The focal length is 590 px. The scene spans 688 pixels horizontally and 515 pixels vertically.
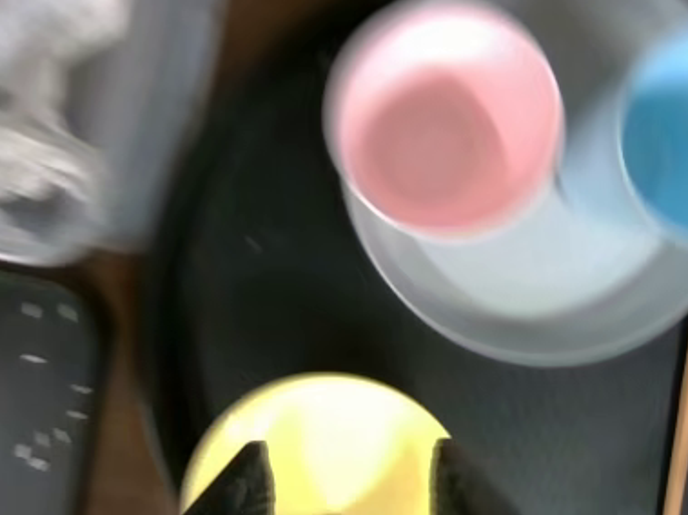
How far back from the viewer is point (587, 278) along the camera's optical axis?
0.281m

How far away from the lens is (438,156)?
8.22 inches

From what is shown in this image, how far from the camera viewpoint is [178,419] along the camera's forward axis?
0.928ft

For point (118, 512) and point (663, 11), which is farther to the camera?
point (118, 512)

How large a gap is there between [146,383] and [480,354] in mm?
161

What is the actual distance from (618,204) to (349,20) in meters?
0.150

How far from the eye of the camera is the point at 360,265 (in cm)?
28.6

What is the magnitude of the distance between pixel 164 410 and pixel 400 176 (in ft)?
0.533

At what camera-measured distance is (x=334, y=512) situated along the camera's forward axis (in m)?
0.286

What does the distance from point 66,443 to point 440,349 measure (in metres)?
0.190

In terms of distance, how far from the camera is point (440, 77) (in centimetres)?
20.6

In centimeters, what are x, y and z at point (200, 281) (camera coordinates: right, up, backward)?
(-6.9, -1.2, -28.6)

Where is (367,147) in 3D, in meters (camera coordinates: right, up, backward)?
(0.008, 0.038, -0.207)

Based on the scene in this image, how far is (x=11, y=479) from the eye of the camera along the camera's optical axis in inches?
11.51

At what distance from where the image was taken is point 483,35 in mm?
196

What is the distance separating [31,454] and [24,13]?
209 millimetres

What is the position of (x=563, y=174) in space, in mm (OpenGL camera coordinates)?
(105, 39, -280)

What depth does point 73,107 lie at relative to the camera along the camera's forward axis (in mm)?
283

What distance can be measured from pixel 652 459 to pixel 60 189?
309 mm
